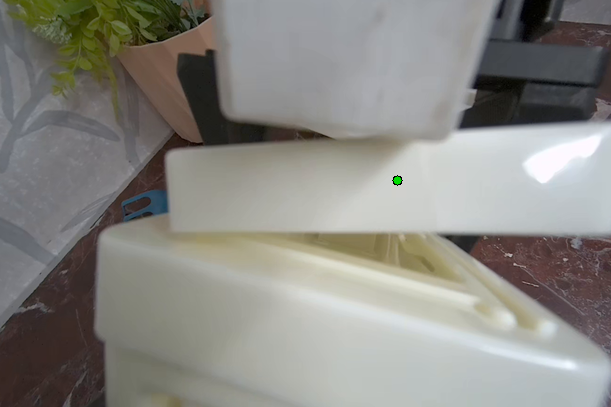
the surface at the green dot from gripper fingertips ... 73 millimetres
